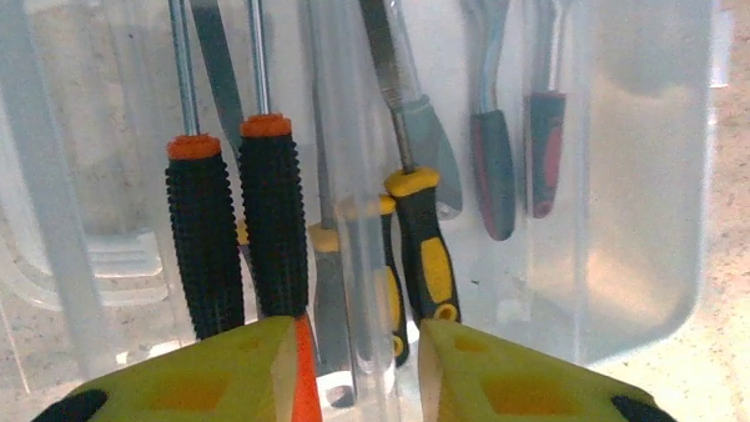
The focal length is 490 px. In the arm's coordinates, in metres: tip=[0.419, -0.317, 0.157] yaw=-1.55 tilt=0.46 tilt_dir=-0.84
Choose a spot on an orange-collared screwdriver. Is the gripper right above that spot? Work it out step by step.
Orange-collared screwdriver: pixel (273, 229)
Spot straight below the gripper: (324, 296)
Error right in the image ~ -0.012 m
Error up in the image ~ 0.019 m
Image right, in the arm's axes = (cos(yaw), sin(yaw)) = (cos(-1.55), sin(-1.55)) = (0.021, -1.000)
Image up, in the arm's axes = (-sin(yaw), cos(yaw)) = (1.000, 0.021)
Move = error right * image right + error up * image up = -0.012 * (0.021, -1.000) + 0.019 * (1.000, 0.021) = (0.019, 0.012) m
New position = tip + move = (0.419, -0.317) + (0.019, 0.012) = (0.438, -0.305) m
Distance to move = sqrt(0.019**2 + 0.012**2) = 0.022 m
Lined up (within 0.02 m)? 0.022 >= 0.02, so no
